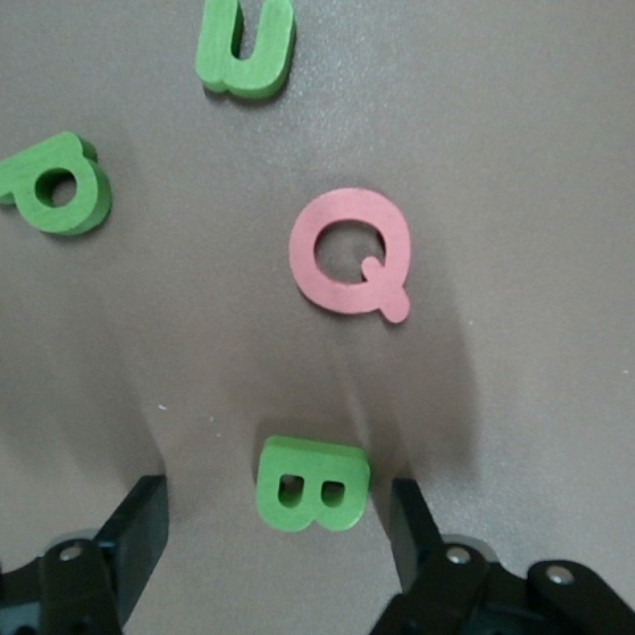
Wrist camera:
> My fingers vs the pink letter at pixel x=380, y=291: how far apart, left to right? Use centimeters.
2.9 cm right.
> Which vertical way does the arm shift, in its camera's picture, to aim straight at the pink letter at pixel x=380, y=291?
Up.
